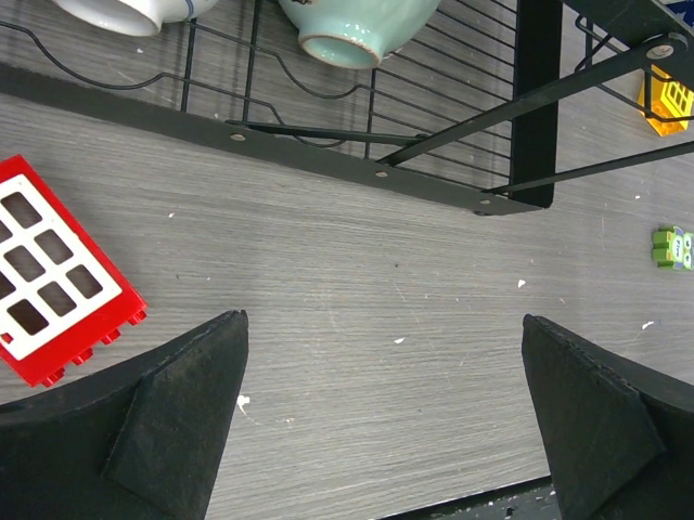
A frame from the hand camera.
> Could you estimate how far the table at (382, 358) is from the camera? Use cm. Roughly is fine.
That's 37 cm.
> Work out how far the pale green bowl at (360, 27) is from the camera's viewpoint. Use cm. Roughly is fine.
About 27 cm from the camera.
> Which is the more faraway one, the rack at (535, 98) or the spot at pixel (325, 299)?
The spot at pixel (325, 299) is further away.
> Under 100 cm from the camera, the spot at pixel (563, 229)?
yes
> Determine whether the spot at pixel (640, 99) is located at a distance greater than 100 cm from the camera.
no
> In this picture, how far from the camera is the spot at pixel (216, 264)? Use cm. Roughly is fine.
31 cm from the camera.
